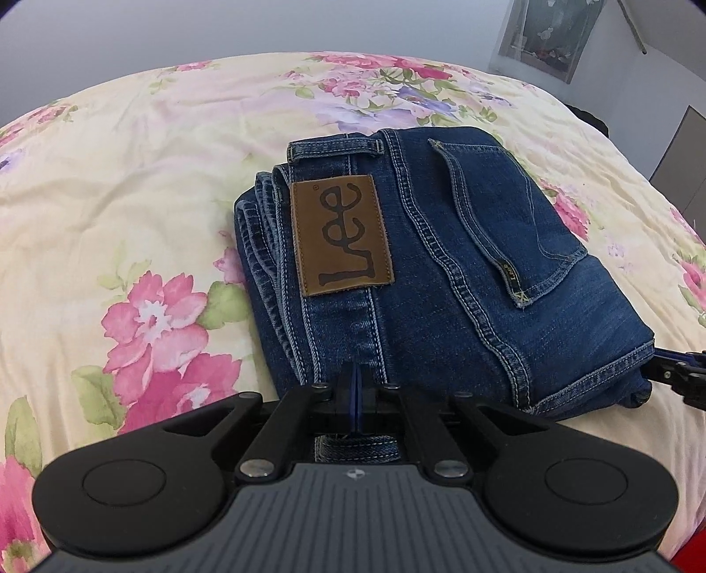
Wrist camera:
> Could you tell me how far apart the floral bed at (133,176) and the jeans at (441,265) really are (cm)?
27.0
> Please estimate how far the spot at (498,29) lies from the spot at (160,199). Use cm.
222.5
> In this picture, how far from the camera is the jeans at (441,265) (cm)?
18.2
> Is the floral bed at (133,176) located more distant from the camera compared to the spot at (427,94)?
Nope.
